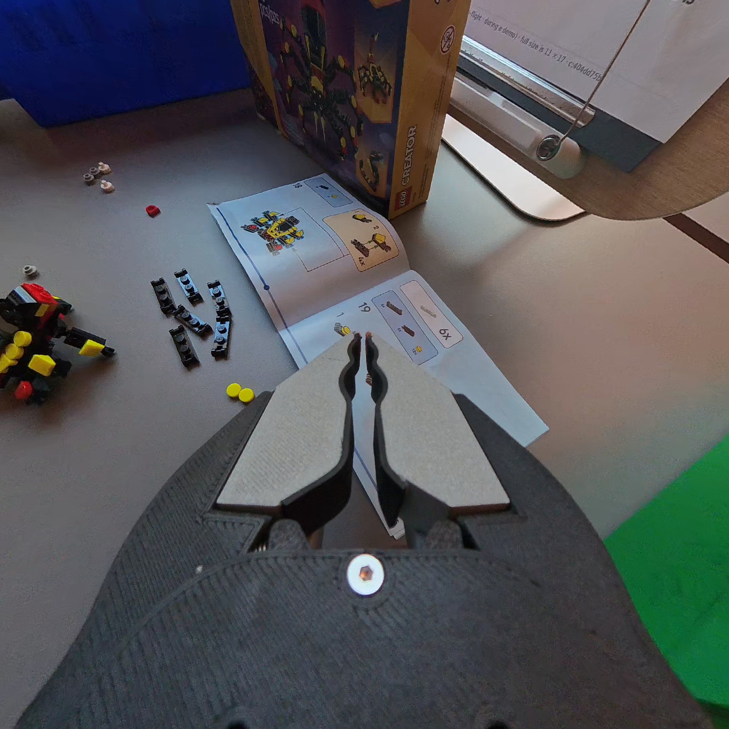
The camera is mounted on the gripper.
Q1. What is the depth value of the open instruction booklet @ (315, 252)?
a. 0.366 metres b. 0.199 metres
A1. b.

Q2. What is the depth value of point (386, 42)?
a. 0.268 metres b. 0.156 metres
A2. b.

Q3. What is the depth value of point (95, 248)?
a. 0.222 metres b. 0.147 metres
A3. a.

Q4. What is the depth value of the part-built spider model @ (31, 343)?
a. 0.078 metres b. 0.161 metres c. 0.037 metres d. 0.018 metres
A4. b.

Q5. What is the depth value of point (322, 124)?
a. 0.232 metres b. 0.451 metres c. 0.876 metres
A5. a.

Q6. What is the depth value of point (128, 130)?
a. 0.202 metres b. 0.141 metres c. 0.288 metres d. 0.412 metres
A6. c.

